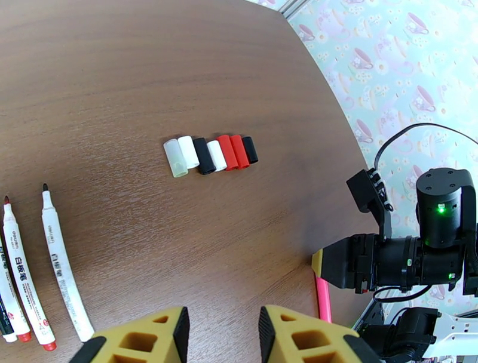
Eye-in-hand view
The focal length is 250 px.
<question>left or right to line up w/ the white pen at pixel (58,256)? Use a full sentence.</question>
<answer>Relative to the end effector, the white pen at pixel (58,256) falls on the left.</answer>
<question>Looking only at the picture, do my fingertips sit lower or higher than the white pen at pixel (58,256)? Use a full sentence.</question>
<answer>The fingertips are lower in the picture.</answer>
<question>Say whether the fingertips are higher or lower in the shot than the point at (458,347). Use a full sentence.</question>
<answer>The fingertips are higher in the shot.</answer>
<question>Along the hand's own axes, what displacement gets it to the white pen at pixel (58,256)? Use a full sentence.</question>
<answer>Move the gripper 0.134 m to the left, 0.035 m down and 0.058 m forward.</answer>
